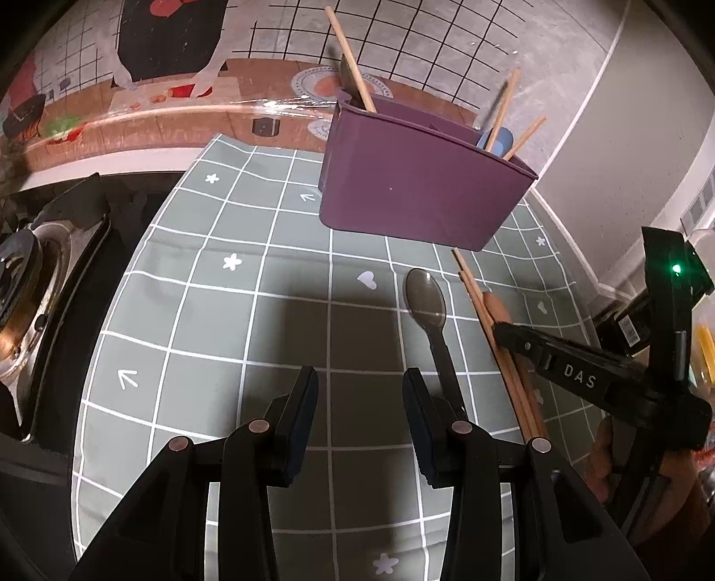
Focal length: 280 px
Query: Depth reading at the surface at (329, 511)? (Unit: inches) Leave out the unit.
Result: 4.3
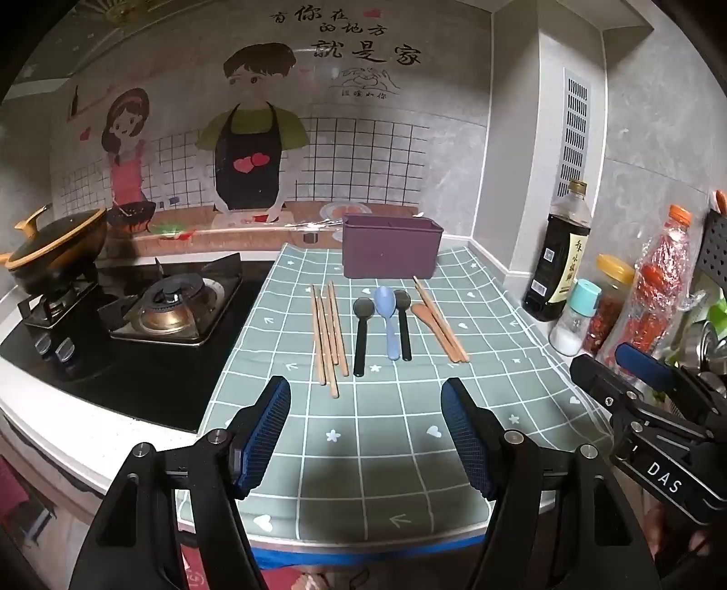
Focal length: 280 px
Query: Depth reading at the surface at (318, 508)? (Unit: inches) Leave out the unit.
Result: 7.0
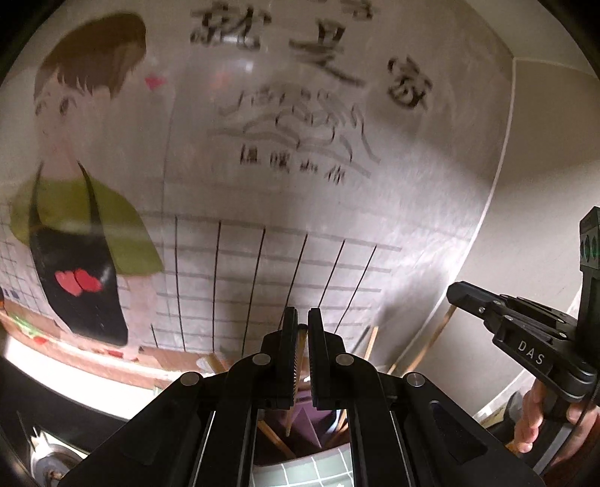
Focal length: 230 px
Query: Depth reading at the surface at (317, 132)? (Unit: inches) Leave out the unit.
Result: 6.8
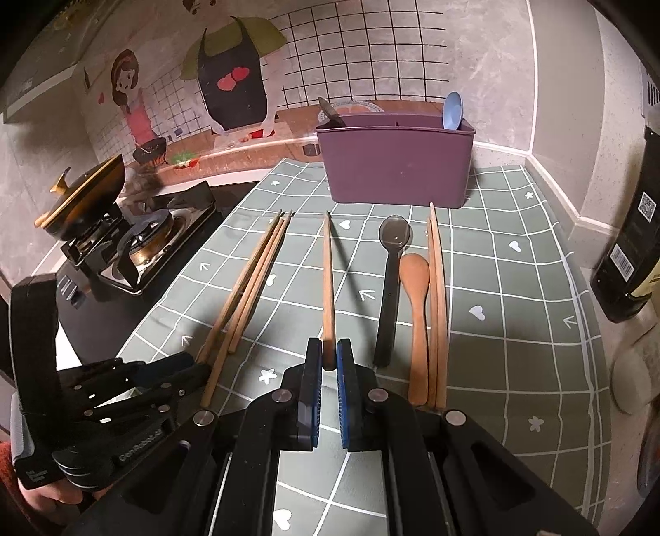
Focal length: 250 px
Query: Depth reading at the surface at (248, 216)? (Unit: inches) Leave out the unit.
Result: 13.5
